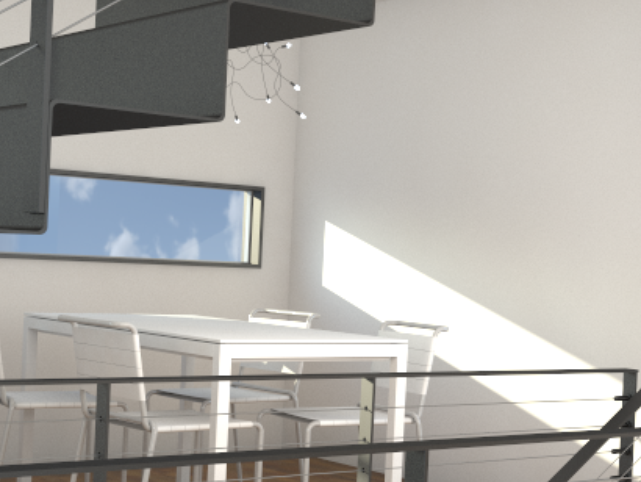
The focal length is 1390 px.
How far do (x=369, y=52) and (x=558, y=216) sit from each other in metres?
1.54

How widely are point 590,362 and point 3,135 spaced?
379 cm

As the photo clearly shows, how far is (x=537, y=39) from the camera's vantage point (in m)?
5.68

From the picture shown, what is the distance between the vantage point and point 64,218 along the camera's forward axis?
651 centimetres

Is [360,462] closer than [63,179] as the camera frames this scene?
Yes

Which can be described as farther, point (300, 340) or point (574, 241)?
point (574, 241)

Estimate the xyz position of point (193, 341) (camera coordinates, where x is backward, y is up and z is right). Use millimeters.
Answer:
(-4230, -305, -380)

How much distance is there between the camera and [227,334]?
14.4ft

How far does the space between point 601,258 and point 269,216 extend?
2.18 meters

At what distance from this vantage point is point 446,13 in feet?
20.2

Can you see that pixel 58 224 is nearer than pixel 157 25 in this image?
No

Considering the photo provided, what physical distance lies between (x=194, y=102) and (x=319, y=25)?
24 centimetres

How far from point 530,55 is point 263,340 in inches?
83.9

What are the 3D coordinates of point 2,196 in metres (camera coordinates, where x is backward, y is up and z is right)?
(-1.90, 0.06, -0.42)

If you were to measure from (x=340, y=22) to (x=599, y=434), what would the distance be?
2.66 feet

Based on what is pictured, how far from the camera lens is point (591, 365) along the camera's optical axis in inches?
210

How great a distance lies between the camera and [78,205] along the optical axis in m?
6.55

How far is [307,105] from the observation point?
23.1 feet

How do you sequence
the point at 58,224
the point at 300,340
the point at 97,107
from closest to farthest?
the point at 97,107, the point at 300,340, the point at 58,224

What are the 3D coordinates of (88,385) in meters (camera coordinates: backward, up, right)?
(-4.45, -0.46, -0.72)

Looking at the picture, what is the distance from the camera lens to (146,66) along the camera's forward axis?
2114 mm

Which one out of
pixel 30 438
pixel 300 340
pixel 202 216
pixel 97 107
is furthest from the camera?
pixel 202 216

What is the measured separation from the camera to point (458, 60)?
20.0 feet
